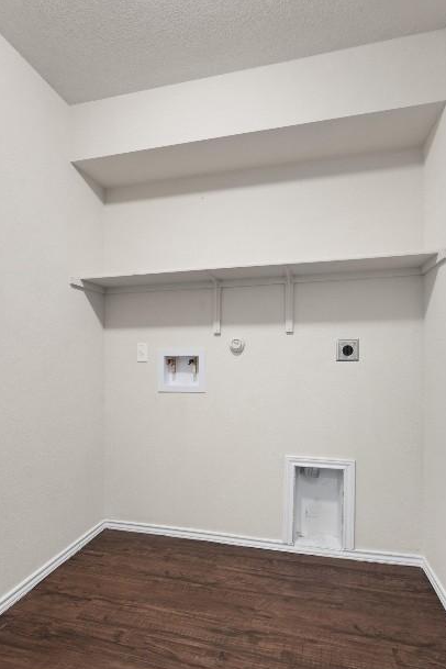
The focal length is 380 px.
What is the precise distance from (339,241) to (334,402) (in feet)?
3.35

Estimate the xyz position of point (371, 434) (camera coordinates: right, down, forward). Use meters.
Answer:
(0.92, 0.63, 2.33)

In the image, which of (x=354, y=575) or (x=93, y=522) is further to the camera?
(x=93, y=522)

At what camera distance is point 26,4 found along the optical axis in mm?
1839

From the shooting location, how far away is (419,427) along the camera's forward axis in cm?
227

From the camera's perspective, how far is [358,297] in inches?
95.5

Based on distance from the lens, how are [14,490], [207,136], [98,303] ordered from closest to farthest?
[14,490], [207,136], [98,303]

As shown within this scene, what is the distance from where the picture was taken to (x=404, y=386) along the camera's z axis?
231cm

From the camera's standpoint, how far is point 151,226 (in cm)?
275

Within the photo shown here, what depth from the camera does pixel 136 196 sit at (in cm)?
280

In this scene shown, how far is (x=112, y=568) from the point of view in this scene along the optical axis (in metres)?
2.08

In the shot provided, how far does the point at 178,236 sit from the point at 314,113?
1095mm

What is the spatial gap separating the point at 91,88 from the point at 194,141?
721 mm

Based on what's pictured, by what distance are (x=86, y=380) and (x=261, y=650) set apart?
1808mm

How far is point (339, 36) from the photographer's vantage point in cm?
206

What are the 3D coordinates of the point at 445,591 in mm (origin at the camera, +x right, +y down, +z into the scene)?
(1105, 1283, 1820)

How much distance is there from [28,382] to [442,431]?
2197mm

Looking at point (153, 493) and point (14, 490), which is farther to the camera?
point (153, 493)

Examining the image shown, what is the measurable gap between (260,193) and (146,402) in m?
1.63

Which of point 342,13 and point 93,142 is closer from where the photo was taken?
point 342,13

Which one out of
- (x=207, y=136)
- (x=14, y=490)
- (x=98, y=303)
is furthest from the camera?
(x=98, y=303)

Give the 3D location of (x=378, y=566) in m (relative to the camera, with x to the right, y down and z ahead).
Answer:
(0.93, 1.40, 2.19)

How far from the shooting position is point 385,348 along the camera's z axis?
2.36 m
